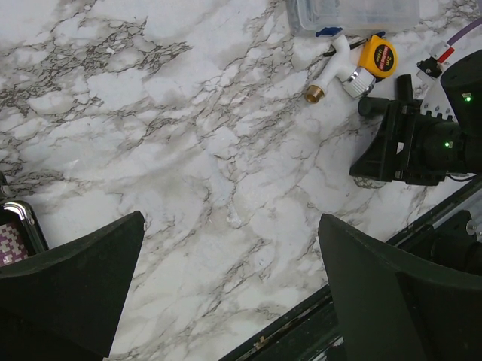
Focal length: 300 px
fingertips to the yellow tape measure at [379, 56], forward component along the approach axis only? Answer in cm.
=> I'd say 34.4 cm.
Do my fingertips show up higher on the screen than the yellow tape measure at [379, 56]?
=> No.
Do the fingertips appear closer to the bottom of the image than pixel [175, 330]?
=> No.
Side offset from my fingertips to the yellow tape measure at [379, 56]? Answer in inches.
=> About 8.2 in to the right, I think.
